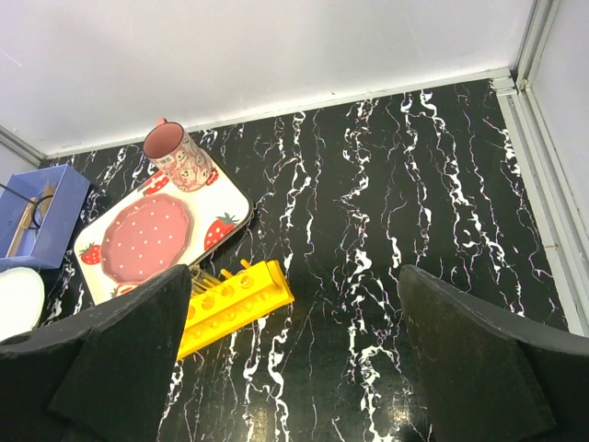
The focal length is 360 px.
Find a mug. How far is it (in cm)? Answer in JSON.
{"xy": [168, 146], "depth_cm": 66.2}
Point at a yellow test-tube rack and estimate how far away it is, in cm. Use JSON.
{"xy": [224, 306], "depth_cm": 50.4}
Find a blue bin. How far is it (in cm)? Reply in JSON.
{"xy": [41, 249], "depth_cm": 72.8}
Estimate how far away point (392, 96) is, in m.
0.722
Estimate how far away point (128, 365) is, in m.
0.093
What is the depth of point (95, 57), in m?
0.704
